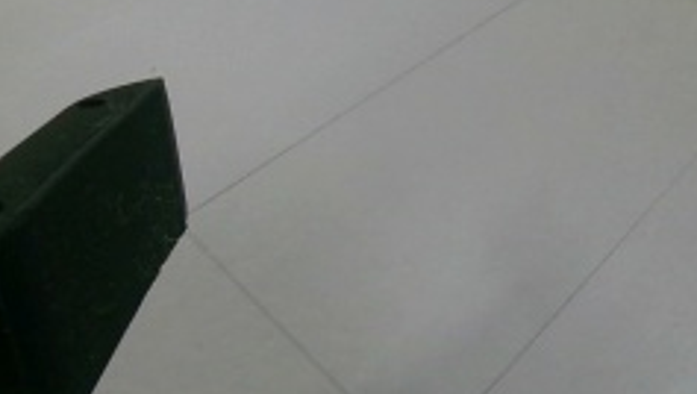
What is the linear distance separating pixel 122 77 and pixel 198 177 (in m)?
0.054

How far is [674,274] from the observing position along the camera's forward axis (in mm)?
159

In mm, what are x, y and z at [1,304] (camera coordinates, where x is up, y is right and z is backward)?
(-10, -33, -65)

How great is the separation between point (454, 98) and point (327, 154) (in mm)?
47

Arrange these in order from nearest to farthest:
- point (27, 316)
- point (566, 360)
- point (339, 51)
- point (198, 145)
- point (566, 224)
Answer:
point (27, 316) < point (566, 360) < point (566, 224) < point (198, 145) < point (339, 51)

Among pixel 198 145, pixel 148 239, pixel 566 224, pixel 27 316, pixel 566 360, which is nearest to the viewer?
pixel 27 316

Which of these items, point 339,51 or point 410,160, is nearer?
point 410,160

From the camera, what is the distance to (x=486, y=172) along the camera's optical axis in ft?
0.604

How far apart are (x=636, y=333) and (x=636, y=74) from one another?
0.103 meters

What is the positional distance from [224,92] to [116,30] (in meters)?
0.054

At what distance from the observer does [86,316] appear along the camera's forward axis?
7.7 cm

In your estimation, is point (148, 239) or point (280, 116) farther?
point (280, 116)

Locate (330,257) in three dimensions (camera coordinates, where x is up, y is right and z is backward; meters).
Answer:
(-0.015, -0.004, -0.167)

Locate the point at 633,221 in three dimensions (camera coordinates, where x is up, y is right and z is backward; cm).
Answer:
(-0.7, 8.0, -17.0)

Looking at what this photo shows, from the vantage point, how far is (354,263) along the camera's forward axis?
166mm

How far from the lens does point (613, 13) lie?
0.771ft

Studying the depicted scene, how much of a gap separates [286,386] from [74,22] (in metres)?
0.162

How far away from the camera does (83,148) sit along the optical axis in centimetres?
7.7

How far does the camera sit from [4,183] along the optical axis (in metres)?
0.071

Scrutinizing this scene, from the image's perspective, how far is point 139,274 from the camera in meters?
0.088

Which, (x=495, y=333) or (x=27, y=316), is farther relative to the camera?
(x=495, y=333)

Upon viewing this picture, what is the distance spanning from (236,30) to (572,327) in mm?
153

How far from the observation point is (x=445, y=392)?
142 mm
